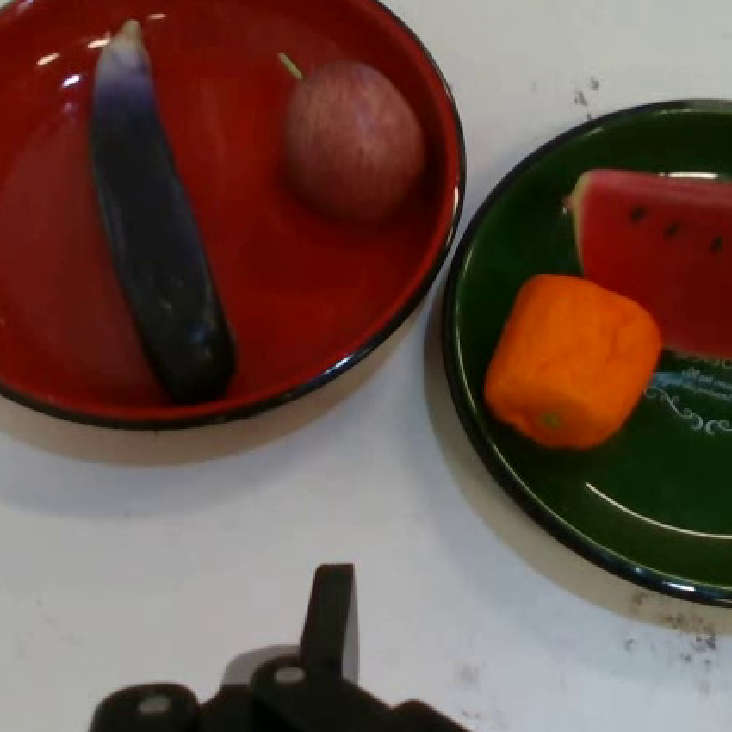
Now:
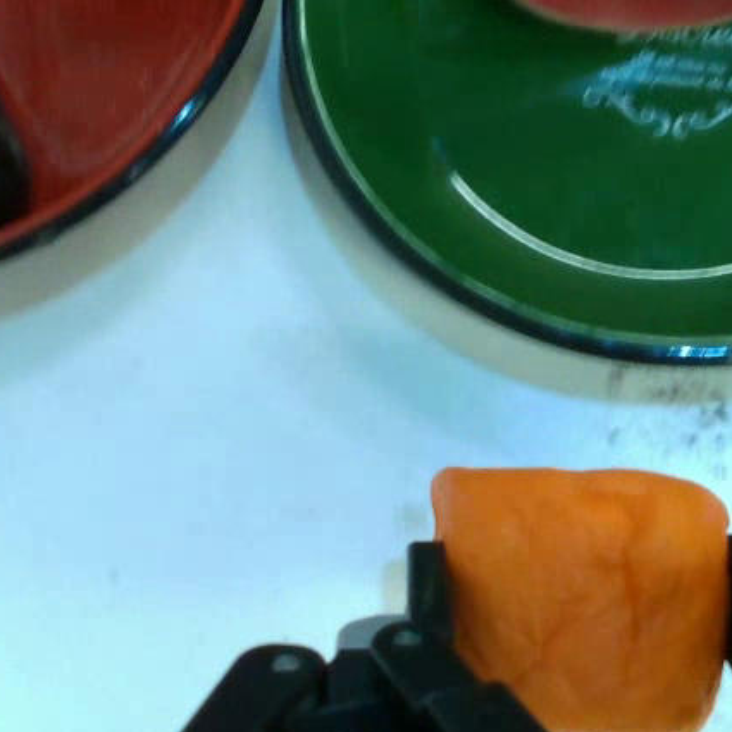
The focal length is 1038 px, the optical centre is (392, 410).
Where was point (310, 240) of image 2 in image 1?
[426, 451]
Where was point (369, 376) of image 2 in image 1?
[453, 560]
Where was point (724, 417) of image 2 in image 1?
[712, 647]
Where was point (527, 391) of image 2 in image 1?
[570, 597]
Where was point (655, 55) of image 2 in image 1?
[699, 373]
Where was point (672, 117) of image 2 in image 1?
[706, 418]
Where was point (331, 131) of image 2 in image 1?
[464, 381]
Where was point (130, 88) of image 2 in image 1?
[316, 317]
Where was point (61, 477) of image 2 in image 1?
[208, 590]
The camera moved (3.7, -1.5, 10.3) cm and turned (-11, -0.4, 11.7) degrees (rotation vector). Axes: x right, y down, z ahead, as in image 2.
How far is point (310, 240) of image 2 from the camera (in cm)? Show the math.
Match in image 1: (426, 451)
Lens distortion: small
With the camera's turn undone = (426, 451) rotated by (11, 0.4, -11.7) degrees = (421, 243)
Parallax in x = 421 − 310 = 111 px
Pixels from centre = 421 − 392 = 29 px
Depth = (focal length × move right − pixels from centre × move ahead) / parallax = (1038 × 3.7 − 29 × 10.3) / 111 = (3840.6 − 298.7) / 111 = 3541.9 / 111 = 31.9 cm
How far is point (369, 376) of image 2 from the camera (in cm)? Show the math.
Match in image 1: (453, 560)
Lens distortion: small
With the camera's turn undone = (453, 560) rotated by (11, 0.4, -11.7) degrees = (468, 345)
Parallax in x = 468 − 369 = 99 px
Pixels from centre = 468 − 392 = 76 px
Depth = (focal length × move right − pixels from centre × move ahead) / parallax = (1038 × 3.7 − 76 × 10.3) / 99 = (3840.6 − 782.8) / 99 = 3057.8 / 99 = 30.9 cm
